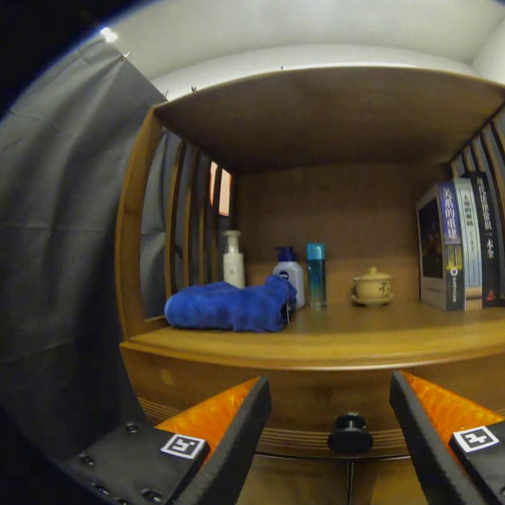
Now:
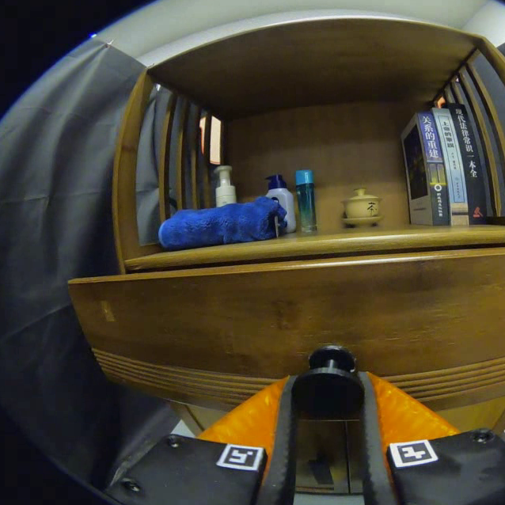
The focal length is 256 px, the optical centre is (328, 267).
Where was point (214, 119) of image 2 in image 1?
[224, 172]
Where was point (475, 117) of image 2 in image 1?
[495, 184]
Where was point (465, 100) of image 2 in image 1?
[486, 164]
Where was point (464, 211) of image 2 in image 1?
[478, 295]
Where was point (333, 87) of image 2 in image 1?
[351, 148]
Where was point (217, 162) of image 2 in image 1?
[226, 216]
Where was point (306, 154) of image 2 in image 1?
[318, 220]
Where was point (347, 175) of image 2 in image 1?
[359, 246]
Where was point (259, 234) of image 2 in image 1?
[271, 326]
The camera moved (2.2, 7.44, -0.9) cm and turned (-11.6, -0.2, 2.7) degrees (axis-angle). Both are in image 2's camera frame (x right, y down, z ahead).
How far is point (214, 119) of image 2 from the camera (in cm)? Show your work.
Match in image 1: (224, 172)
Lens distortion: too large to triangulate
Estimated depth ≈ 47.1 cm
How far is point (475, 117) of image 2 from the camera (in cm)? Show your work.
Match in image 1: (495, 184)
Lens distortion: too large to triangulate
Estimated depth ≈ 32.4 cm
